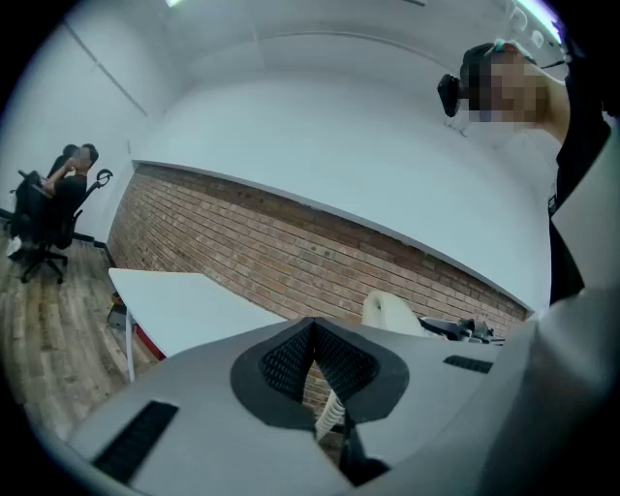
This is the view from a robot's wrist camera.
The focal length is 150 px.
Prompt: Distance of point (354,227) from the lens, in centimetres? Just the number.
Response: 85.1

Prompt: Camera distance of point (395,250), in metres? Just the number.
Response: 0.814

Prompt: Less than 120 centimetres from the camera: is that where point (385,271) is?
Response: Yes.

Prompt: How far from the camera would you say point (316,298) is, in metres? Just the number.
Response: 0.796

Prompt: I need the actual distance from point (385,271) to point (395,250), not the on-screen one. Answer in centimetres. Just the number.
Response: 14.8

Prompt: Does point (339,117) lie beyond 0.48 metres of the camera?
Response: Yes.

